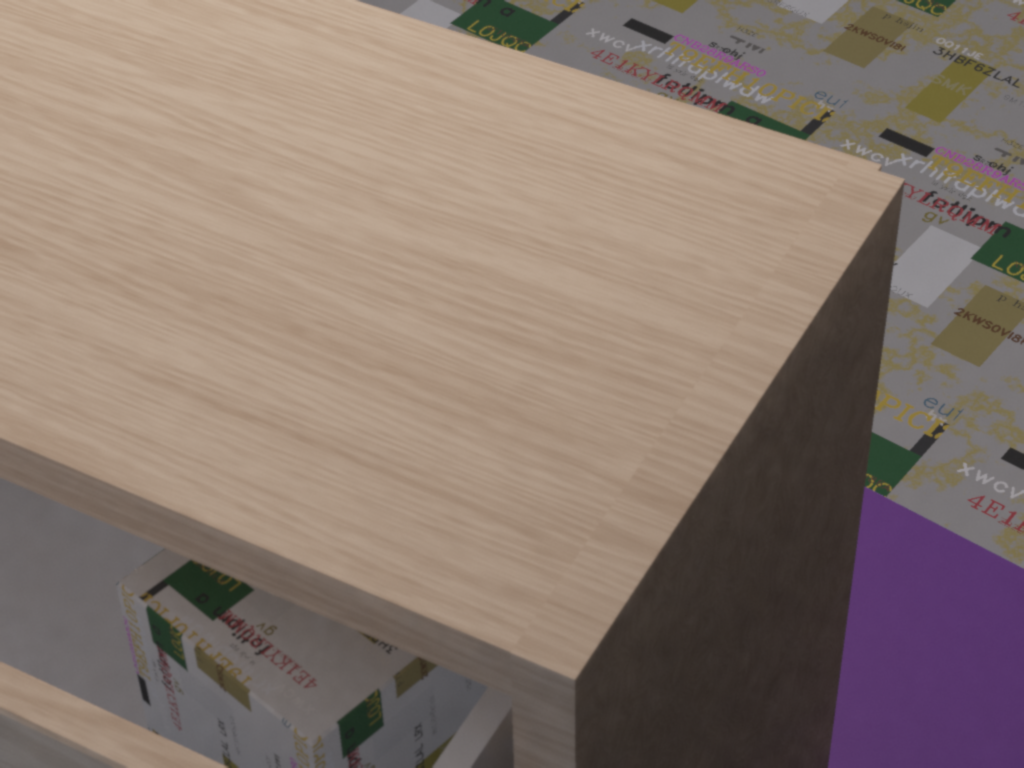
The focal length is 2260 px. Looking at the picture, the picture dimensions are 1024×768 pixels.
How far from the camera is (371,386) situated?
56.2 cm

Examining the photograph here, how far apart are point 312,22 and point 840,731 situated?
389mm

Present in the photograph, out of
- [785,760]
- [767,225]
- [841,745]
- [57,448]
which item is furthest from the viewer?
[841,745]

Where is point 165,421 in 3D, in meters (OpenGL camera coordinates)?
(-0.085, -0.009, -0.555)

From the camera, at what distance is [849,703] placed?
91.4cm

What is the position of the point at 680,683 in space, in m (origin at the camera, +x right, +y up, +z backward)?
(0.043, -0.077, -0.579)

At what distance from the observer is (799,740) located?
0.74m

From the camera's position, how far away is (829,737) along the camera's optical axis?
78.8 cm

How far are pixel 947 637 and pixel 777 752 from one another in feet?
0.79

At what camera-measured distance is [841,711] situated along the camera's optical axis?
91.1cm

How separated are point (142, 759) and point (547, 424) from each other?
126 mm

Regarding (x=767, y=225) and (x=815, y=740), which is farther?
(x=815, y=740)

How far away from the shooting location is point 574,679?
496 mm

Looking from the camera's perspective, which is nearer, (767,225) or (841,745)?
(767,225)

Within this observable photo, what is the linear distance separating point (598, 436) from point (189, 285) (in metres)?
0.12

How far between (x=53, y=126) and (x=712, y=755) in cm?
25.8

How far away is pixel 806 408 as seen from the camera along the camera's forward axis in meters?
0.60

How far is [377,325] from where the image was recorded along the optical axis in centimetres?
57.8

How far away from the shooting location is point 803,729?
0.74 m

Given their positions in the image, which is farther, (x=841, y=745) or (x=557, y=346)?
(x=841, y=745)

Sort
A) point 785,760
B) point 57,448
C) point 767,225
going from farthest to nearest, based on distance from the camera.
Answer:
point 785,760 > point 767,225 > point 57,448

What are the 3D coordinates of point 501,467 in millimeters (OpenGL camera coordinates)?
(-3, -20, -542)

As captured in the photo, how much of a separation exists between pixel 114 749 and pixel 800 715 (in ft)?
0.95
